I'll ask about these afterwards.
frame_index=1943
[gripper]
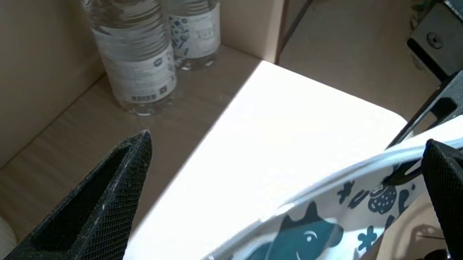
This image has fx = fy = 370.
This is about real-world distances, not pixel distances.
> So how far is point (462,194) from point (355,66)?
67.4 inches
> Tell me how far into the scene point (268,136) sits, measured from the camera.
15.3 inches
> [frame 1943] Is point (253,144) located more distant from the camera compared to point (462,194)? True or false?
True
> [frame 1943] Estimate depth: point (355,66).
66.5 inches
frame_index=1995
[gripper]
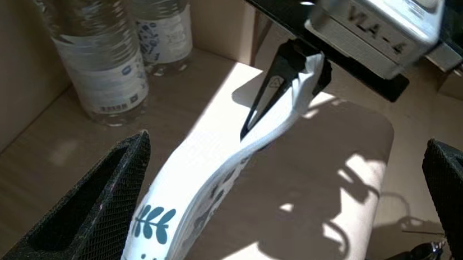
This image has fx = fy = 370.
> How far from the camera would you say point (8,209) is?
12.7 inches
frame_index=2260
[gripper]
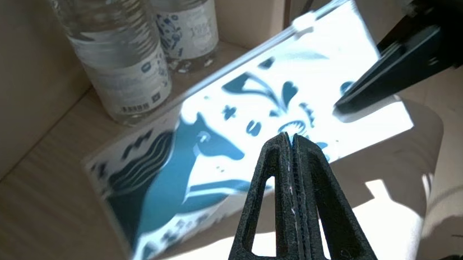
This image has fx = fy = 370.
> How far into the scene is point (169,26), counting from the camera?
14.2 inches
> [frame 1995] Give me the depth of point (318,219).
13.0 inches
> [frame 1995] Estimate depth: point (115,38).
12.4 inches
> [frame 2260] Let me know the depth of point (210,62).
15.9 inches
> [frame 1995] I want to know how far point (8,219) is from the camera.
12.4 inches
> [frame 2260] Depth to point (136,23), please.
11.4 inches
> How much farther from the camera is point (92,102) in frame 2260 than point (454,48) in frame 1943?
7.2 inches
